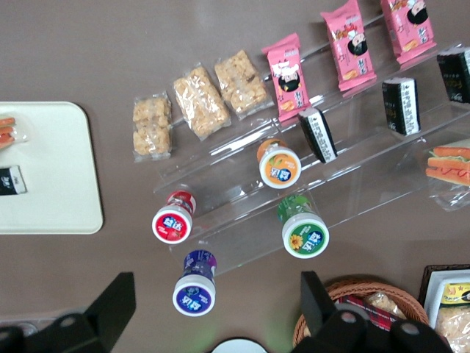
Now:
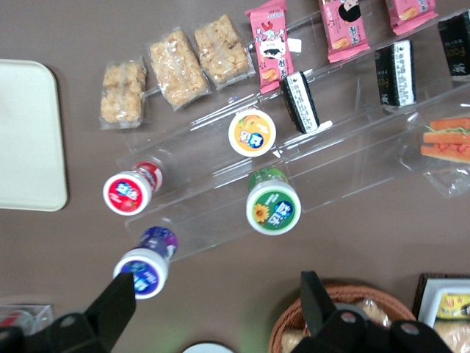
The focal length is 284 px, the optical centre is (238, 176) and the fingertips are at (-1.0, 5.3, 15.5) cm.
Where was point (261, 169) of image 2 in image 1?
[289, 197]
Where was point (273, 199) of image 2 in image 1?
[306, 230]
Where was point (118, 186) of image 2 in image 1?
[165, 220]
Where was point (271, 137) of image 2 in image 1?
[297, 171]
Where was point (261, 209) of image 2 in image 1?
[296, 238]
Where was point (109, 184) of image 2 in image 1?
[156, 218]
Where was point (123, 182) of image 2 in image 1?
[169, 216]
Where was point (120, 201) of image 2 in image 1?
[166, 232]
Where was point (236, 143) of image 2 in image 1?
[267, 178]
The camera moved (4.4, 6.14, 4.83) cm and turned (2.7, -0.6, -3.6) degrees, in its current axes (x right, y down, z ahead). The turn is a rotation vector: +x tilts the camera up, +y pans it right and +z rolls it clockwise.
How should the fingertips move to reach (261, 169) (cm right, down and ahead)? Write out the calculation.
In image 1: (289, 197)
Lens distortion: small
With the camera's turn undone = (289, 197) rotated by (-2.7, 0.6, 3.6) degrees = (290, 214)
Parallax in y = 214 - 169 = 45 px
Pixels from centre = 214 - 176 = 38 px
Depth = (focal length × move down - pixels from centre × move ahead) / parallax = (284 × 6.14 - 38 × 4.83) / 45 = (1743.76 - 183.54) / 45 = 1560.22 / 45 = 34.7 cm
Right of the camera = (x - centre x) × depth / focal length = (261 - 238) × 34.7 / 284 = 2.8 cm
Down from the camera = (y - centre y) × depth / focal length = (169 - 176) × 34.7 / 284 = -0.9 cm
From the fingertips = (right, down, depth) - fingertips = (2.8, -0.9, 34.7) - (-1.0, 5.3, 15.5) = (3.8, -6.2, 19.2) cm
Is that point where the fingertips would close? no
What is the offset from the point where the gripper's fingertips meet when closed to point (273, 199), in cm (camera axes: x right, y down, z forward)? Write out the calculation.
In image 1: (306, 230)
Lens distortion: small
With the camera's turn undone = (306, 230) rotated by (-2.7, 0.6, 3.6) degrees = (306, 248)
Parallax in y = 248 - 199 = 49 px
Pixels from centre = 248 - 176 = 72 px
Depth = (focal length × move down - pixels from centre × move ahead) / parallax = (284 × 6.14 - 72 × 4.83) / 49 = (1743.76 - 347.76) / 49 = 1396 / 49 = 28.5 cm
Right of the camera = (x - centre x) × depth / focal length = (273 - 238) × 28.5 / 284 = 3.5 cm
Down from the camera = (y - centre y) × depth / focal length = (199 - 176) × 28.5 / 284 = 2.3 cm
From the fingertips = (right, down, depth) - fingertips = (3.5, 2.3, 28.5) - (-1.0, 5.3, 15.5) = (4.5, -3.0, 13.0) cm
Is that point where the fingertips would close? no
